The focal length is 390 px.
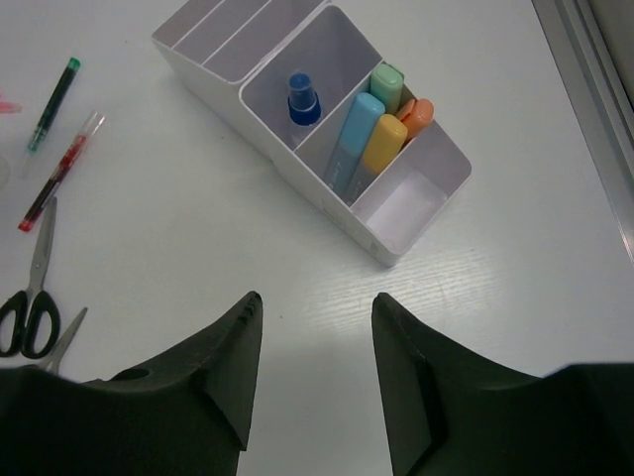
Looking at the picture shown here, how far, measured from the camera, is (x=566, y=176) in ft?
1.172

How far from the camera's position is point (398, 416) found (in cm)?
9.7

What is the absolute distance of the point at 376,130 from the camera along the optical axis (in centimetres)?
27.2

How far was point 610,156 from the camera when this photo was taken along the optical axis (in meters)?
0.371

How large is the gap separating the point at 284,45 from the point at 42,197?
0.300 m

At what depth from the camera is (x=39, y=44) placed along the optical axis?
43.3 centimetres

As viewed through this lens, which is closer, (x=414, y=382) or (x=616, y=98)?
(x=414, y=382)

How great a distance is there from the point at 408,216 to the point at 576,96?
0.213m

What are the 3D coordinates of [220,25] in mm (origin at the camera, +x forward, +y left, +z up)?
(326, 86, 182)

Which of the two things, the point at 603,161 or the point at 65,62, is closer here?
the point at 603,161

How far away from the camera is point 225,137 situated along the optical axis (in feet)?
1.286

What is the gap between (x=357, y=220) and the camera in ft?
0.901

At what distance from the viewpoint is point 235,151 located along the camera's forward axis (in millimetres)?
388

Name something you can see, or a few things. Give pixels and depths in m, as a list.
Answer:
- red pen (61, 169): 0.392 m
- green-black pen (54, 100): 0.409 m
- blue-capped bottle (302, 100): 0.260 m

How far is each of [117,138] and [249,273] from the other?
203 mm

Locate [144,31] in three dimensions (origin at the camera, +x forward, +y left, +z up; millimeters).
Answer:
(427, 197, 232)

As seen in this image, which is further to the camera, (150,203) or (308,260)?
(150,203)

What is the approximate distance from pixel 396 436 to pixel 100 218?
1.238 ft
